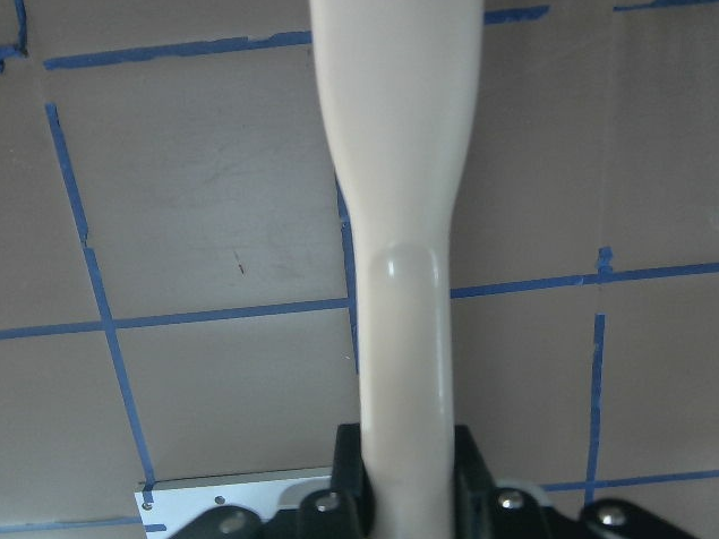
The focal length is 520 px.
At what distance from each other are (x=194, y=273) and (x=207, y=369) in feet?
0.338

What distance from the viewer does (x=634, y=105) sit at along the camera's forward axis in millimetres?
451

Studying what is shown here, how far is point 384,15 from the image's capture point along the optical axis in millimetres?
113

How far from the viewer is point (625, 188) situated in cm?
47.4

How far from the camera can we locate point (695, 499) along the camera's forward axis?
23.21 inches

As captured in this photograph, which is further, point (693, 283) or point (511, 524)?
point (693, 283)

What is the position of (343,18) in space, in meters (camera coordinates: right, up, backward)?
(-0.003, 0.055, -0.116)

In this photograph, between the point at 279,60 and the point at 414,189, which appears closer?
the point at 414,189

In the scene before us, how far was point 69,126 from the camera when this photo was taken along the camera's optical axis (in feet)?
1.486

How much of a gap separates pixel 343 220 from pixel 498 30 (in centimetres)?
20.6

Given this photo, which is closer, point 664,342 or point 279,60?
point 279,60

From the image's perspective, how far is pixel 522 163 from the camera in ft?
1.531

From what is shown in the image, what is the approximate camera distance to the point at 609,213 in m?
0.481

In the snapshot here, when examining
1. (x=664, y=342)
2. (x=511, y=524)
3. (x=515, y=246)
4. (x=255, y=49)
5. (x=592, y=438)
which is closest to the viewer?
(x=511, y=524)

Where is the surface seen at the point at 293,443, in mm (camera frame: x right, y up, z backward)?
(-70, -185, -559)

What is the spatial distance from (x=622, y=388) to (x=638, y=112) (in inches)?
10.85

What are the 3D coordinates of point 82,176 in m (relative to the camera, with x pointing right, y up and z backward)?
(-0.246, 0.083, -0.467)

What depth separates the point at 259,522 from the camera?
4.42 inches

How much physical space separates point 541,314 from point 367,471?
1.374ft

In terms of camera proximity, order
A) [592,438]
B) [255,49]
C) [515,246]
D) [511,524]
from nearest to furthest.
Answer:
[511,524]
[255,49]
[515,246]
[592,438]

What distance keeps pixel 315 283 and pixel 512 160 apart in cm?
21.2

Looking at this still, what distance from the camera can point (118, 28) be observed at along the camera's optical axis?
1.406ft

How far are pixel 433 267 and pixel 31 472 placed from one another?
622 millimetres
